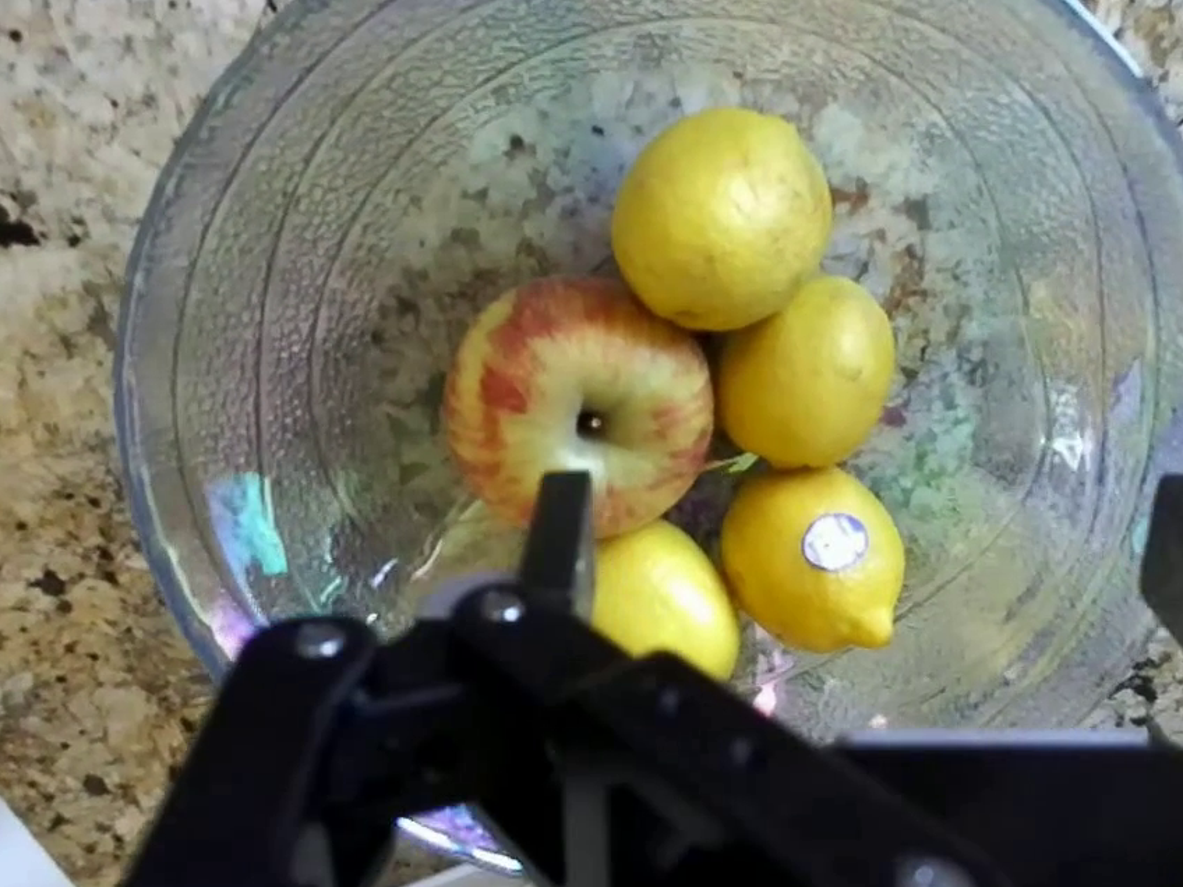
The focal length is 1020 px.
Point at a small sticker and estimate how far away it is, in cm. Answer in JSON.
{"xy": [833, 541], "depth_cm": 31.9}
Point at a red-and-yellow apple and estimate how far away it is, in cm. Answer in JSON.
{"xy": [575, 392], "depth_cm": 29.0}
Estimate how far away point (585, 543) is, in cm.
13.4
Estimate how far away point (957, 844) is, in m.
0.074
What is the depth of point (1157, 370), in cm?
28.7
